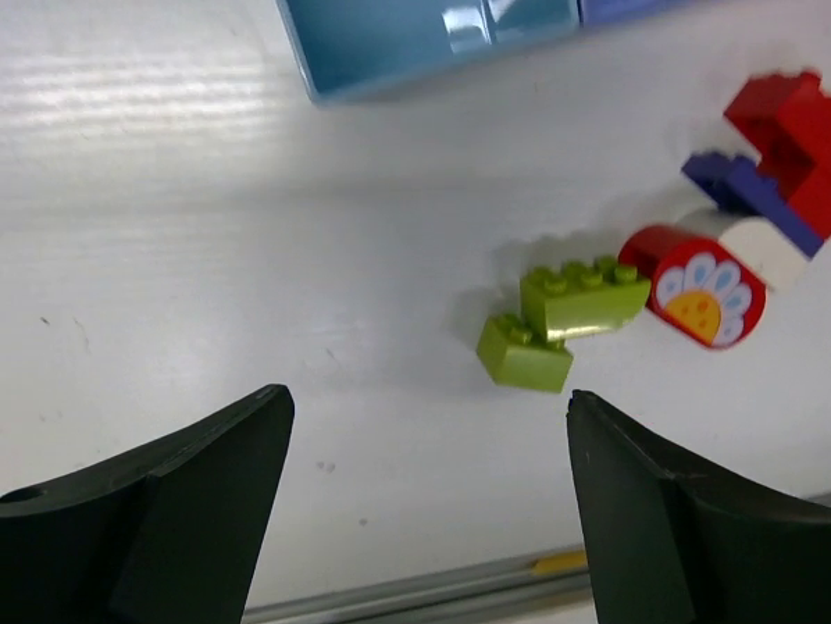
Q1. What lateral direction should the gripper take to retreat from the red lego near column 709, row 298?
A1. Left

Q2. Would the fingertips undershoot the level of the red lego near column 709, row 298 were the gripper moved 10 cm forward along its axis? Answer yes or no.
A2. No

